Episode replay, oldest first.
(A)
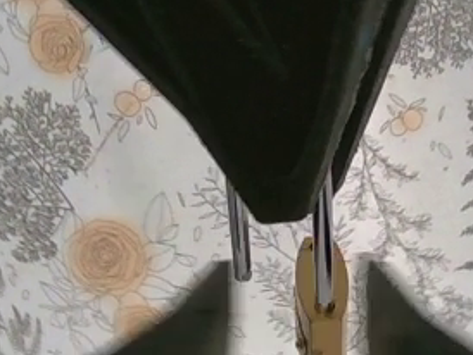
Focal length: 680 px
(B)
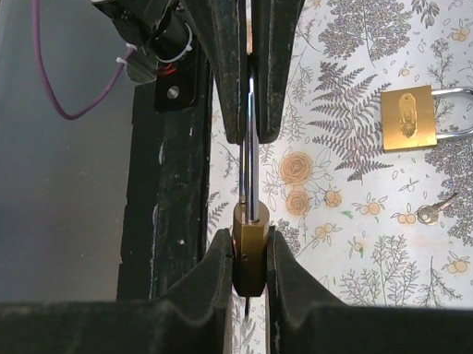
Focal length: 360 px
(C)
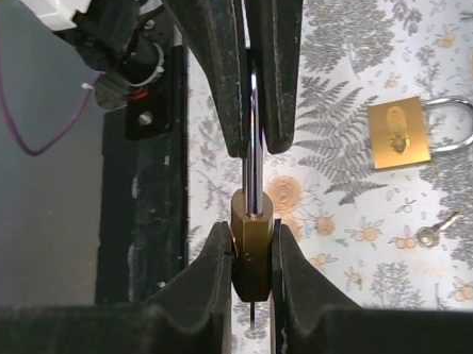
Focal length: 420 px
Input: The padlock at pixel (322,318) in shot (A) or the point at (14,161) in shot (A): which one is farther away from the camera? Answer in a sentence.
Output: The point at (14,161) in shot (A), it's more distant.
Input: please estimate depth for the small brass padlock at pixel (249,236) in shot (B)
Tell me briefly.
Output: Close to 11.8 cm.
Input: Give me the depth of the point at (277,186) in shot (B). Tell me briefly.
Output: Approximately 42.1 cm.
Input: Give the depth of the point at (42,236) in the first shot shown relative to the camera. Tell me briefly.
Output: 34.6 cm, roughly.
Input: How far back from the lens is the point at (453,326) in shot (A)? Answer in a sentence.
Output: Its depth is about 33.3 cm.
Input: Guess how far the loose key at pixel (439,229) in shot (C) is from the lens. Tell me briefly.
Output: Depth: 35.9 cm.
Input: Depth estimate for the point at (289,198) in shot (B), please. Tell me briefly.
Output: Approximately 41.0 cm.
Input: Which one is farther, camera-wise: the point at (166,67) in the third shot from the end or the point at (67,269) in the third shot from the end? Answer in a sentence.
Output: The point at (67,269) in the third shot from the end is the farther one.
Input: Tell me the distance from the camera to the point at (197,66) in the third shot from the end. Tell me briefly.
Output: 11.5 cm from the camera.
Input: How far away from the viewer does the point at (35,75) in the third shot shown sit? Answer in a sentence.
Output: It's 69.7 cm away.
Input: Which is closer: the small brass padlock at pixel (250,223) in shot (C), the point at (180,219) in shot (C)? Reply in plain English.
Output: The small brass padlock at pixel (250,223) in shot (C), by the look of it.
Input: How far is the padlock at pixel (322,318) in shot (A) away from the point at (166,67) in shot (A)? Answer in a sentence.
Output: It comes to 6.8 cm.
